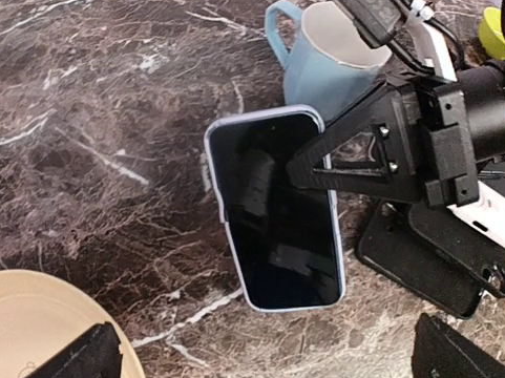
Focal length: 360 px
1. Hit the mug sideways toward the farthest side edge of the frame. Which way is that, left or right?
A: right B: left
B
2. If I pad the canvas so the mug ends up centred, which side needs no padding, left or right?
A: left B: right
A
